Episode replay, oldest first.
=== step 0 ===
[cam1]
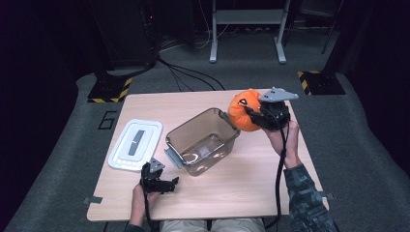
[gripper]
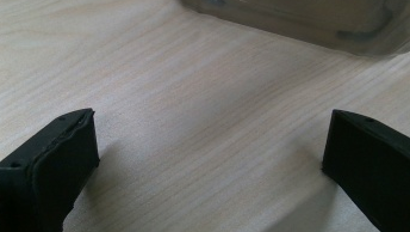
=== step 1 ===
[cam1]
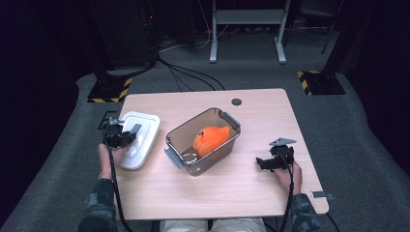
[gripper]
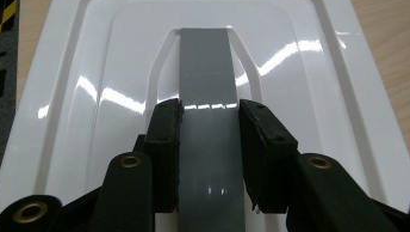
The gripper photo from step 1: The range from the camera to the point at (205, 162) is 91 millimetres.
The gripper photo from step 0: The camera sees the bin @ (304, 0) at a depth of 144 millimetres.
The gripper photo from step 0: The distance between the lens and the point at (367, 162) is 76 millimetres.
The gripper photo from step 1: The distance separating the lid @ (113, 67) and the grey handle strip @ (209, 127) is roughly 57 millimetres.
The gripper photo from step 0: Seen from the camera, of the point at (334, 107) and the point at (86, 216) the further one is the point at (334, 107).
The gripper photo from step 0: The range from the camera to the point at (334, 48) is 132 millimetres.
